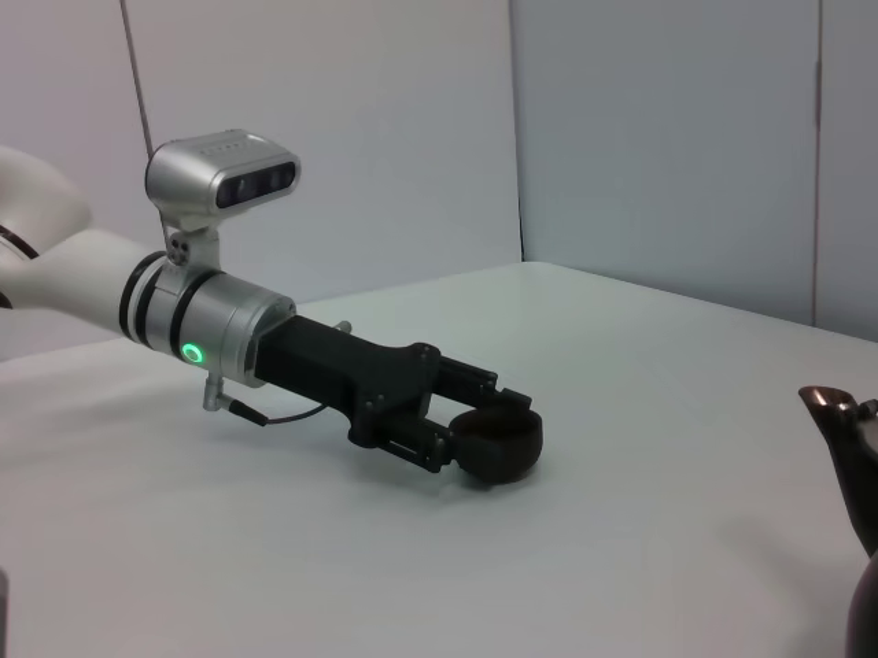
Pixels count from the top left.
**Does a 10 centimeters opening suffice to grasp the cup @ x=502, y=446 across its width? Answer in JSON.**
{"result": true}

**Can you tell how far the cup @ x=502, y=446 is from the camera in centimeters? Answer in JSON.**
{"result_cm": 42.4}

